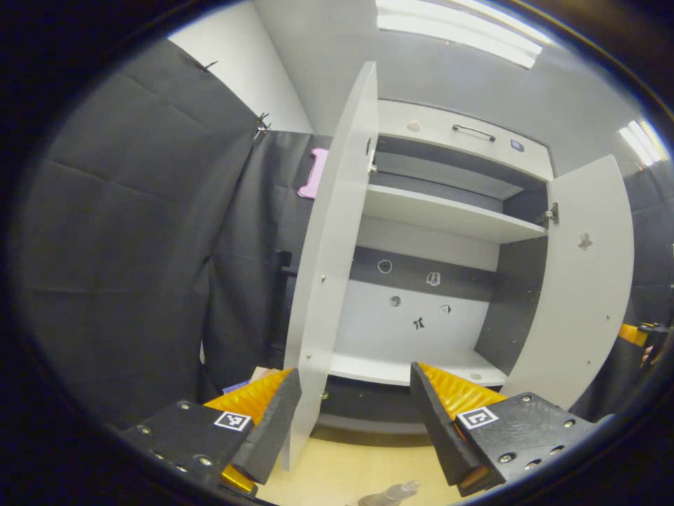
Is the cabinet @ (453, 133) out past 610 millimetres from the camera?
No
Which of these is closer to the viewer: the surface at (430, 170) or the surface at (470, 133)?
The surface at (470, 133) is closer to the camera.
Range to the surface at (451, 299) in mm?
643 millimetres, roughly.
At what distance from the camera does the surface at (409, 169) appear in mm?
631 millimetres or so.
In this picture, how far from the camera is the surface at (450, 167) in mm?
Its depth is about 539 millimetres.
